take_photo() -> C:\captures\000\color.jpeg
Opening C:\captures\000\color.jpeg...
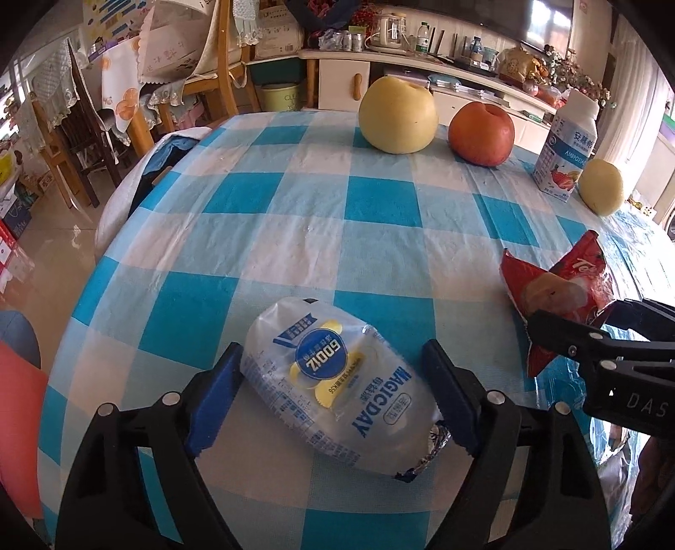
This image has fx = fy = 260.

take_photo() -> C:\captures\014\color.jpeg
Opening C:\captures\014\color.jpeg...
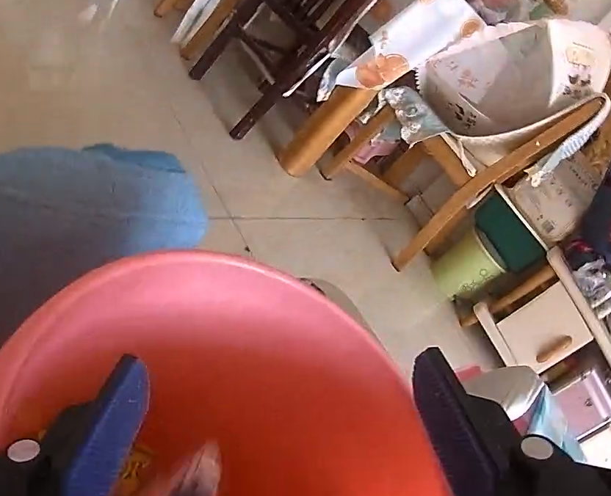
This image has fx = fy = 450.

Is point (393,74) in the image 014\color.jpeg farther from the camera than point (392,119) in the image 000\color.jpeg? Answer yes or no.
Yes
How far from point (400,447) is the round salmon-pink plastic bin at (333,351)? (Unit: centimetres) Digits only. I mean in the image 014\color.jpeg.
6.4
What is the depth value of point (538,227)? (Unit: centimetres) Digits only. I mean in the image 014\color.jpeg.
148.1
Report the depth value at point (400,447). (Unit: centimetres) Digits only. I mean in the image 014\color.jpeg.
21.7
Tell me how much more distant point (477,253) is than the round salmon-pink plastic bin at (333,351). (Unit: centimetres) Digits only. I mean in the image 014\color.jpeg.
134.5
